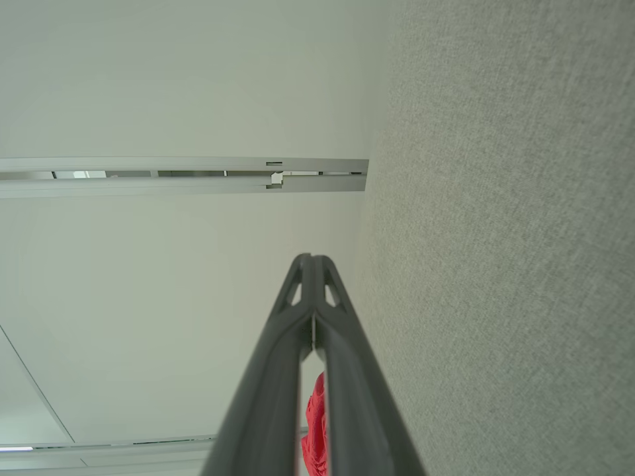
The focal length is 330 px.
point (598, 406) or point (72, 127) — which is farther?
point (72, 127)

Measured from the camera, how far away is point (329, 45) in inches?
22.69

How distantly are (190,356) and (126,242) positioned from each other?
36.9 cm

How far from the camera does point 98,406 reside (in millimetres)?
915

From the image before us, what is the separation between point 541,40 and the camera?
15.0 cm

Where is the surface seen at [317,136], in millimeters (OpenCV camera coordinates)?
(0, -203, 655)

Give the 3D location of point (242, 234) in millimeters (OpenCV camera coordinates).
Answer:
(-167, -7, 718)

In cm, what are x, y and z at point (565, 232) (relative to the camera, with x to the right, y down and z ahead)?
(10.5, -0.2, 14.1)

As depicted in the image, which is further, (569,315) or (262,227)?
(262,227)

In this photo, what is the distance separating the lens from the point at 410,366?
28.3 centimetres

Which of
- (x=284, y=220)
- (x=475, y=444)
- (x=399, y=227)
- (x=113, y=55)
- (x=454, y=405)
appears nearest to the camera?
(x=475, y=444)

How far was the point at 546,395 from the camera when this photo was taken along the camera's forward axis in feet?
0.50

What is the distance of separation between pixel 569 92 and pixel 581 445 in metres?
0.15

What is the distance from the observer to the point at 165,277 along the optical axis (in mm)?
742

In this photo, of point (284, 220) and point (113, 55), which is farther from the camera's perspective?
point (284, 220)

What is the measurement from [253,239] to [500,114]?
0.61 m

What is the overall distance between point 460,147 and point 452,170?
16 millimetres

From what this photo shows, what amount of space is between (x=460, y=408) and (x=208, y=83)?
59.0cm

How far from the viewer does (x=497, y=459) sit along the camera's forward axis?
184 millimetres

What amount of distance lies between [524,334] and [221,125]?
58.0 centimetres

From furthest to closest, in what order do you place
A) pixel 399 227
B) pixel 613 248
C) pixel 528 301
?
pixel 399 227, pixel 528 301, pixel 613 248

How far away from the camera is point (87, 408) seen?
915 millimetres

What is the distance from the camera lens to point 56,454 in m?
0.98
